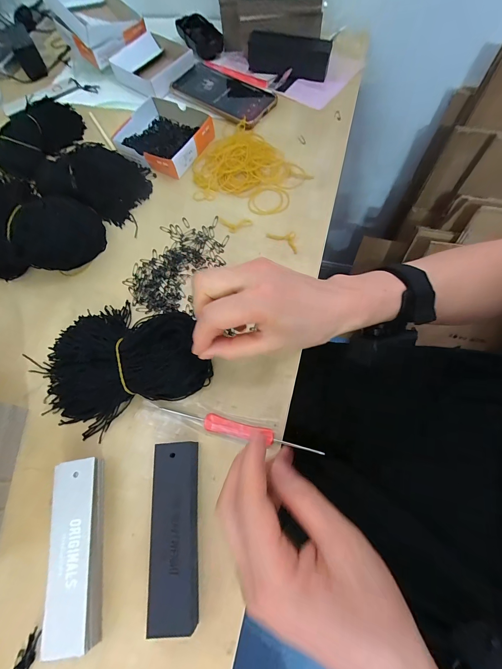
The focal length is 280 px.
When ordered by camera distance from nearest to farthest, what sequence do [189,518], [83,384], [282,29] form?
[189,518], [83,384], [282,29]

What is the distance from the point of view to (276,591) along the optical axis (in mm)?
138

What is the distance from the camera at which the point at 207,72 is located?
482 millimetres

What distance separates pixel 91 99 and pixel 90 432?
0.56m

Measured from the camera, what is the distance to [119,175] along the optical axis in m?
0.38

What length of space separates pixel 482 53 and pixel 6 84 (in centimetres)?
84.2

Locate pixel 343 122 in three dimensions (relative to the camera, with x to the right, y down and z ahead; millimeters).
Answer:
(141, -322, 430)

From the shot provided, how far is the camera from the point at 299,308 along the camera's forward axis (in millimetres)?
205

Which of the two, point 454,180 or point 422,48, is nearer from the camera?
point 422,48

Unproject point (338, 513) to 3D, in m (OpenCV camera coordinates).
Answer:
(0.052, 0.106, 0.167)

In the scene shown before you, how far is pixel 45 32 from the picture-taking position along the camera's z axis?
0.57 metres

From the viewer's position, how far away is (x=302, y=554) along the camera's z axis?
15.4 cm

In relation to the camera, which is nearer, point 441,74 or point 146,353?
point 146,353

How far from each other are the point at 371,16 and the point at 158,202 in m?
0.45

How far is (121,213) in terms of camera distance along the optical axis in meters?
0.38

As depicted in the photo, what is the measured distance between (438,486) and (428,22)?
674 mm

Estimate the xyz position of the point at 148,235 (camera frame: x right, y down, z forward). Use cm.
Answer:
(-13.2, -12.9, 36.7)

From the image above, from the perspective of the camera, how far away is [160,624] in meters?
0.20

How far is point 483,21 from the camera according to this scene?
0.48 m

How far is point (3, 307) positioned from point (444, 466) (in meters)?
0.56

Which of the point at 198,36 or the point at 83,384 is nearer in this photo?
the point at 83,384

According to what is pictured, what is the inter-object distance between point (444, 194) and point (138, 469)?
2.690 feet

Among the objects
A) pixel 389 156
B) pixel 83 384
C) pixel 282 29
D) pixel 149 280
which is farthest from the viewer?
pixel 389 156
